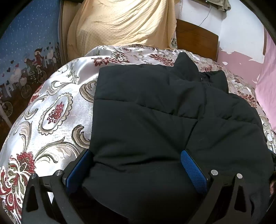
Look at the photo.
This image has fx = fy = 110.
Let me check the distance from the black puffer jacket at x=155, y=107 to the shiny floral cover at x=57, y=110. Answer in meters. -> 0.152
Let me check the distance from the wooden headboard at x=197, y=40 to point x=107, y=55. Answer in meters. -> 1.390
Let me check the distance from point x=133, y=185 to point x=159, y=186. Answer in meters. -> 0.022
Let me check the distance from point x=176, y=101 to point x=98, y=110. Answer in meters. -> 0.108
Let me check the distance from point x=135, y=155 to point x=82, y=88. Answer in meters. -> 0.154
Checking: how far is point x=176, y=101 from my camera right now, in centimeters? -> 14.5
